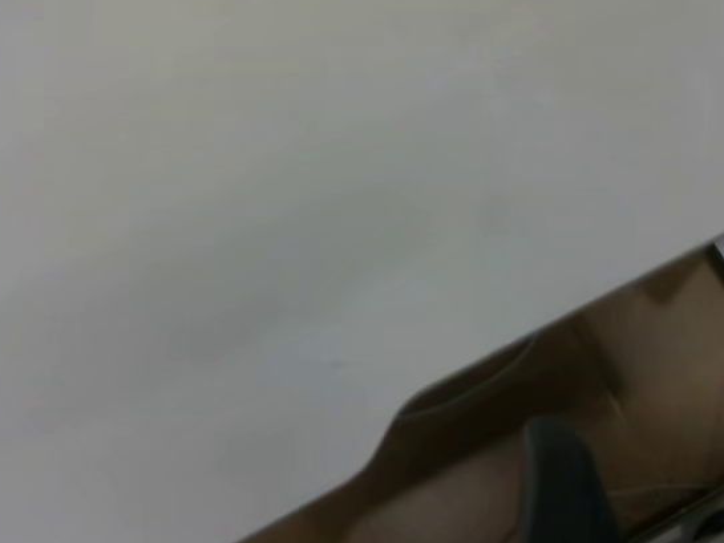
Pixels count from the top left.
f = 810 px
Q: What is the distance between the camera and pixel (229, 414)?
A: 45.0 centimeters, roughly.
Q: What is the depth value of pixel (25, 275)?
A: That's 47.9 centimeters.
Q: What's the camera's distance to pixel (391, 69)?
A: It's roughly 51.3 centimeters from the lens.
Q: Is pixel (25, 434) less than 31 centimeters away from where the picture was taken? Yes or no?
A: no
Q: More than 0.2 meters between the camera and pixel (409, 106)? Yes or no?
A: yes
